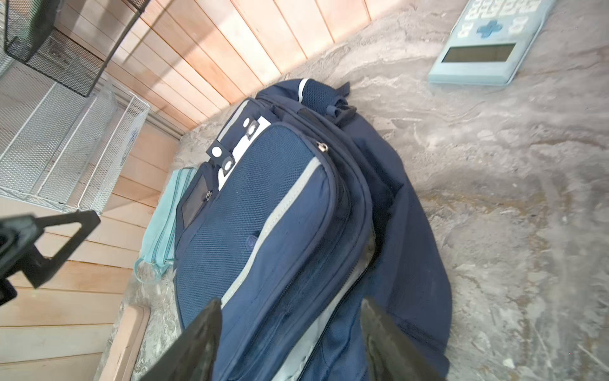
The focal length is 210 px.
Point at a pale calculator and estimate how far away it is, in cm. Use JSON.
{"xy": [498, 27], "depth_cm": 23.3}
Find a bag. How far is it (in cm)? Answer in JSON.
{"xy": [305, 233], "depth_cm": 15.6}
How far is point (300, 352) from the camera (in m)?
0.182
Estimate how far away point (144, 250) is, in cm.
47.1
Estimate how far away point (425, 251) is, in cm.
18.1
